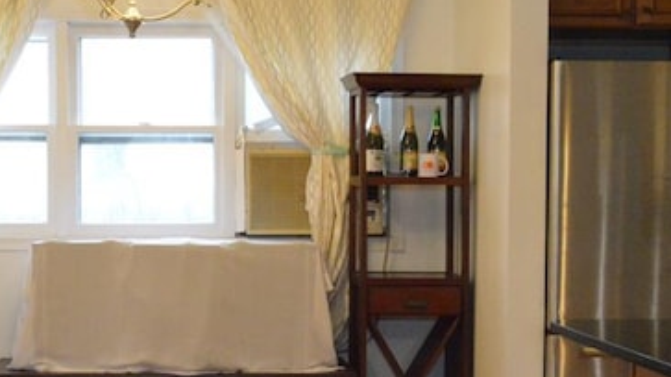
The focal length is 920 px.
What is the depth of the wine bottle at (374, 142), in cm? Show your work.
Endpoints: (374, 102), (374, 173)
True size: about 32.0 cm
Size in pixels = 173 - 102 = 71 px
Distance = focal length * true size / size in pixels = 920 * 32.0 / 71 = 414.6 cm
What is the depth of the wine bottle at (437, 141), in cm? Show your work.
Endpoints: (434, 110), (444, 176)
True size: about 30.2 cm
Size in pixels = sqrt((444 - 434)^2 + (176 - 110)^2) = 67 px
Distance = focal length * true size / size in pixels = 920 * 30.2 / 67 = 414.7 cm
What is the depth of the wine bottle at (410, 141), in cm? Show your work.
Endpoints: (409, 106), (409, 175)
True size: about 31.4 cm
Size in pixels = 175 - 106 = 69 px
Distance = focal length * true size / size in pixels = 920 * 31.4 / 69 = 418.7 cm
